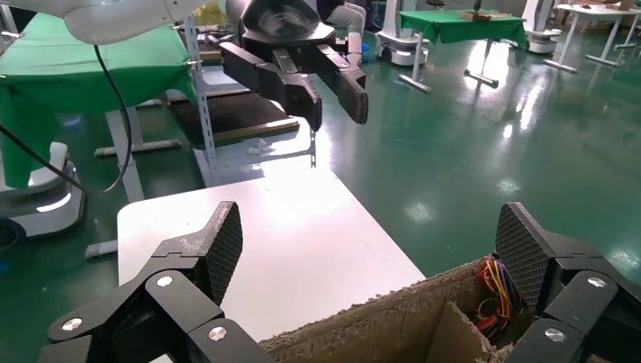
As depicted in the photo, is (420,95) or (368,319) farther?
(420,95)

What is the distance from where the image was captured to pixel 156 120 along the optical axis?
107.51 inches

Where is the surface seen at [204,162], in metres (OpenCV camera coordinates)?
(-0.603, -0.098, 2.096)

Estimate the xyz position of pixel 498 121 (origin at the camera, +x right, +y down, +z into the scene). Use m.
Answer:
(1.431, -0.486, 3.084)

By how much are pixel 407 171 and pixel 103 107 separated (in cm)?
168.5

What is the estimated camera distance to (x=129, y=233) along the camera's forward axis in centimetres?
90.9

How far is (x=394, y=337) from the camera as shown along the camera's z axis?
45.2cm

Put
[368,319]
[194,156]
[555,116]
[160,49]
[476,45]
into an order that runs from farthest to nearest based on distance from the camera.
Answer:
[476,45]
[555,116]
[194,156]
[160,49]
[368,319]

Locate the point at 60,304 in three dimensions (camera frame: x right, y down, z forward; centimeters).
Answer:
(-94.2, 44.9, 146.2)

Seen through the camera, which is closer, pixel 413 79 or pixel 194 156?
pixel 194 156

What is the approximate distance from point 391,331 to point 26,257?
70.94 inches

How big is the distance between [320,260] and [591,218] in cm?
191.2

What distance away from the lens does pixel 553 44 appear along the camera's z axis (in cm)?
494.4

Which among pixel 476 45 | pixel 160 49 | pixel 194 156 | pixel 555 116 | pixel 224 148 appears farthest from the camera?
pixel 476 45

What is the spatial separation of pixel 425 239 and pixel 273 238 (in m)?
1.174

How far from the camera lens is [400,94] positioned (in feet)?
11.657

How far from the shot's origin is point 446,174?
7.858ft

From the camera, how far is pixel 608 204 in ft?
7.149

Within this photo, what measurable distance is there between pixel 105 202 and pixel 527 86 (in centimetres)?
375.7

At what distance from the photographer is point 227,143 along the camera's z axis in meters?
1.811

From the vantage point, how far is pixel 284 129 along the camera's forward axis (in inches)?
75.51

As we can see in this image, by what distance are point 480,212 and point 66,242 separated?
1996 mm

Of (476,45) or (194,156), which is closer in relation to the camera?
(194,156)
